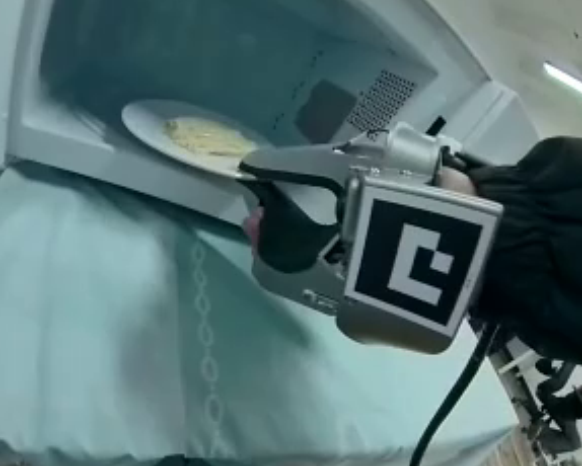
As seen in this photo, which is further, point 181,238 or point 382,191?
point 181,238

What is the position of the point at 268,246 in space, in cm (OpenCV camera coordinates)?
(-1.3, 0.7, 18.0)

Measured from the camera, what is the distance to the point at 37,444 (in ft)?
0.249

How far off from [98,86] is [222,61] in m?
0.151

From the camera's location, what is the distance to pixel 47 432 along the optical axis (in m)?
0.082

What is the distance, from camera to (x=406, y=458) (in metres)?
0.234

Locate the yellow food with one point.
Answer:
(209,138)

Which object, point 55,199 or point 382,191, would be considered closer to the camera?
point 382,191

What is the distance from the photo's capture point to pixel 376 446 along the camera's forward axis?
0.673 ft

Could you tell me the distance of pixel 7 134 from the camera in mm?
162

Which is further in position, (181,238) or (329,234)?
(181,238)

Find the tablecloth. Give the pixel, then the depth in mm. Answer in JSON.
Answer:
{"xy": [104, 325], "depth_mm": 143}

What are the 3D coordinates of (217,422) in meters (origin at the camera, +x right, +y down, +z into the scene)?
(-0.035, 0.103, 0.143)

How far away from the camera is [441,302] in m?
0.130

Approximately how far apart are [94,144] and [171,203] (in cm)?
9.4

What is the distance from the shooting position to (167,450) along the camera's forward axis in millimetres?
112

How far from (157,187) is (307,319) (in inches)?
6.89

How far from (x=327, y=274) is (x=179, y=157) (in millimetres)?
147

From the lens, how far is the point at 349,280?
144 millimetres
